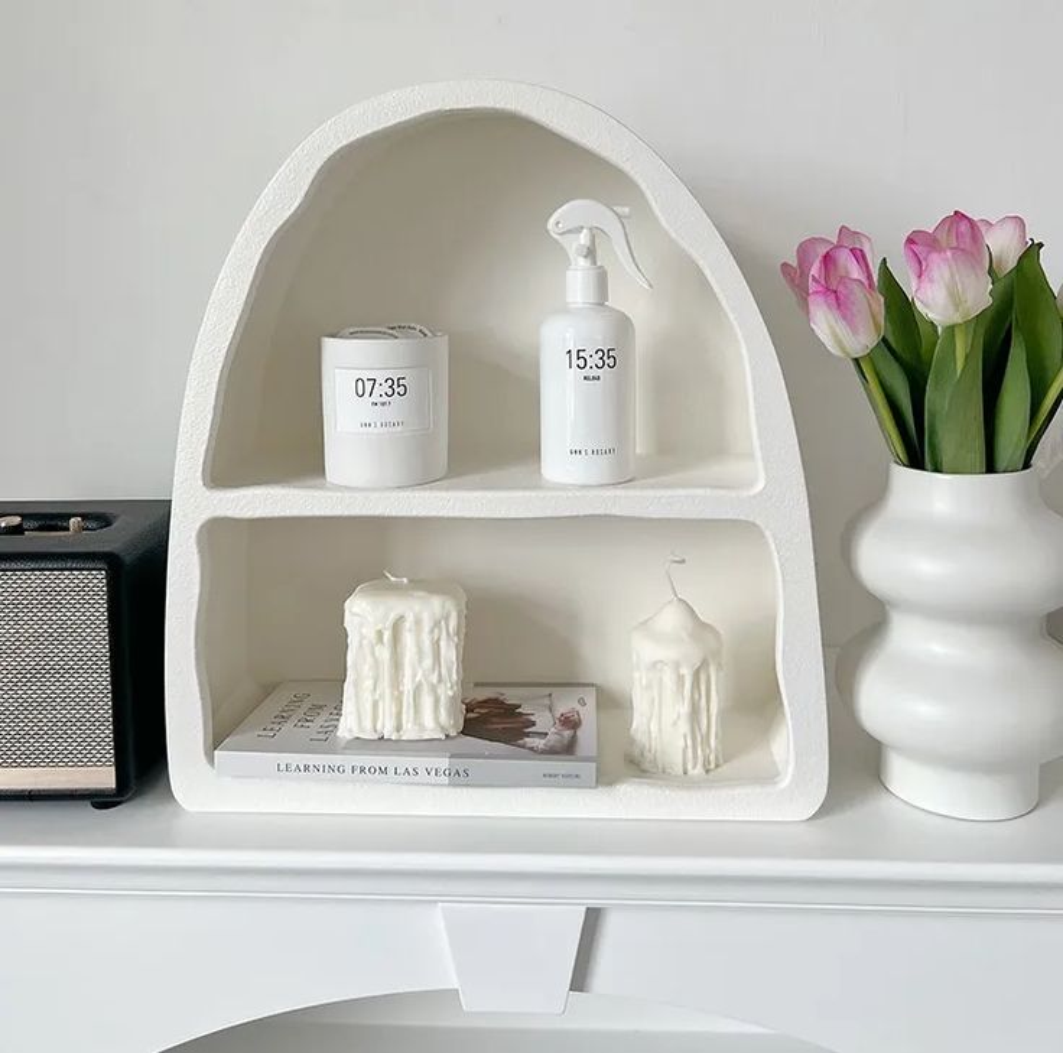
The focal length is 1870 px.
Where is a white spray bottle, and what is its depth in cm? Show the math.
Position in the image: (588, 358)
Opposite edges: (585, 483), (591, 202)
Size in pixels = √((591 - 585)² + (483 - 202)²) = 281 px
Actual size ≈ 17.2 cm
Depth = focal length × actual size / size in pixels = 1870 × 17.2 / 281 = 114.5 cm
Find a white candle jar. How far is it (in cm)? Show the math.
Position in the image: (384, 406)
Opposite edges: (383, 486), (386, 327)
Size in pixels = √((386 - 383)² + (486 - 327)²) = 159 px
Actual size ≈ 9.7 cm
Depth = focal length × actual size / size in pixels = 1870 × 9.7 / 159 = 114.1 cm
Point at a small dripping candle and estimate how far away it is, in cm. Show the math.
Position in the image: (676, 691)
Opposite edges: (676, 558), (676, 774)
Size in pixels = 774 - 558 = 216 px
Actual size ≈ 13.6 cm
Depth = focal length × actual size / size in pixels = 1870 × 13.6 / 216 = 117.7 cm
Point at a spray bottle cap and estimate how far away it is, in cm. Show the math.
Position in the image: (585, 247)
Opposite edges: (582, 198), (602, 302)
Size in pixels = √((602 - 582)² + (302 - 198)²) = 106 px
Actual size ≈ 6.5 cm
Depth = focal length × actual size / size in pixels = 1870 × 6.5 / 106 = 114.7 cm
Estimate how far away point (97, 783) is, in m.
1.15
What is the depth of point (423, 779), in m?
1.14
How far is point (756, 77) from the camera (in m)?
1.27
